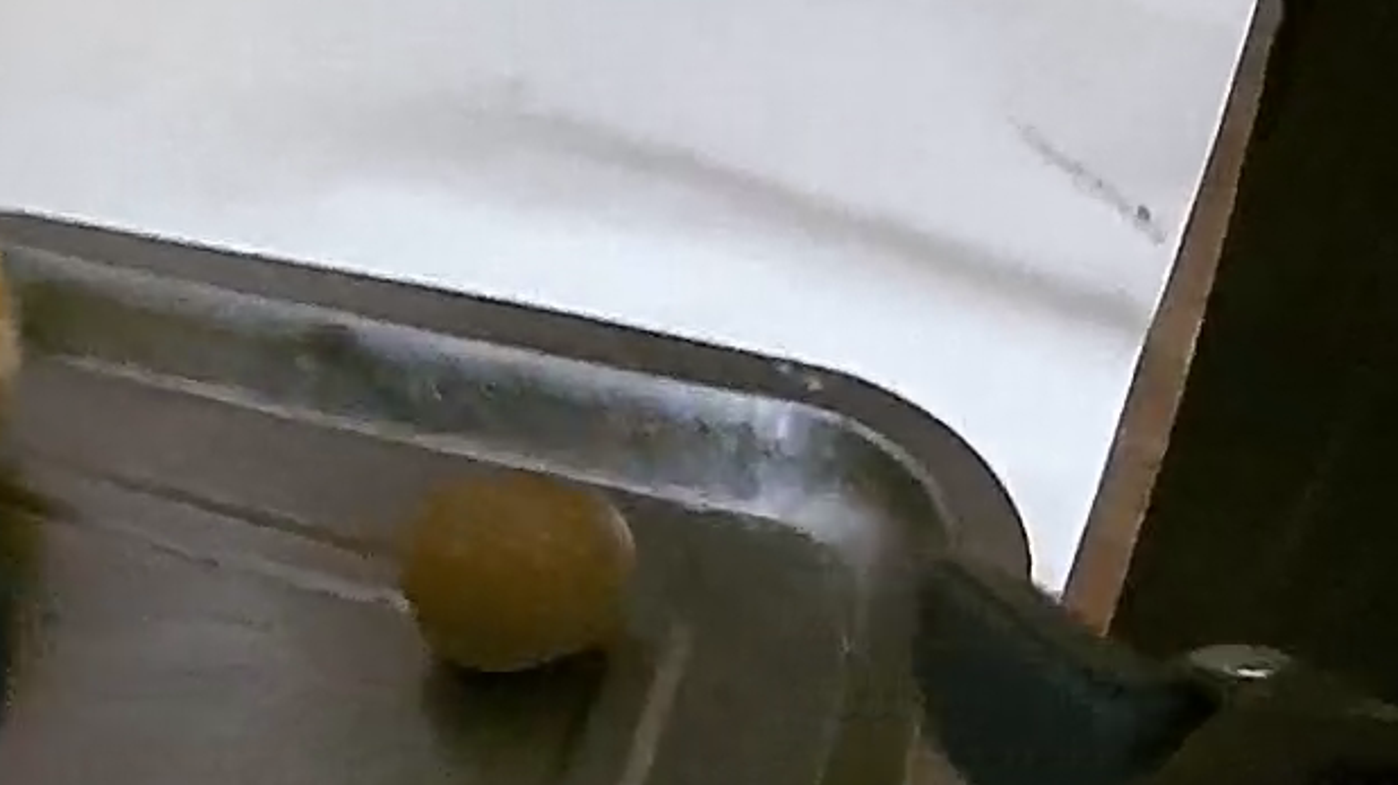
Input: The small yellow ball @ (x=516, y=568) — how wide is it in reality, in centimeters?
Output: Just about 3.0 centimeters.
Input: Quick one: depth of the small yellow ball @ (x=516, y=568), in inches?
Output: Depth: 8.3 inches.
